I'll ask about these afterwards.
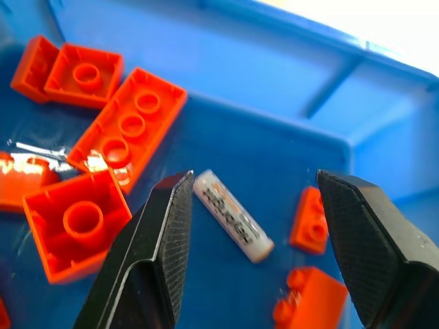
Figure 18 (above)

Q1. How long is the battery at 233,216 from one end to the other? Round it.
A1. 2 inches

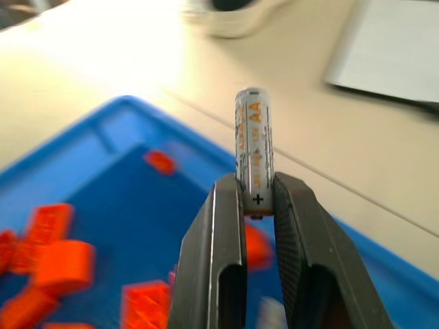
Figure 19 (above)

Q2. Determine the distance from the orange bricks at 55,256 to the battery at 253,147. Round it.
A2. 7 inches

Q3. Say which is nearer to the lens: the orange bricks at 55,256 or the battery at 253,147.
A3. the battery

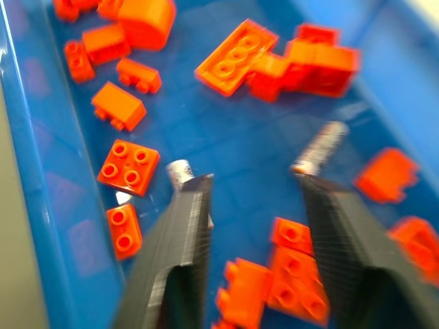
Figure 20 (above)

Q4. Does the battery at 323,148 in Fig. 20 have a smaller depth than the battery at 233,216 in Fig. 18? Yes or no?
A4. no

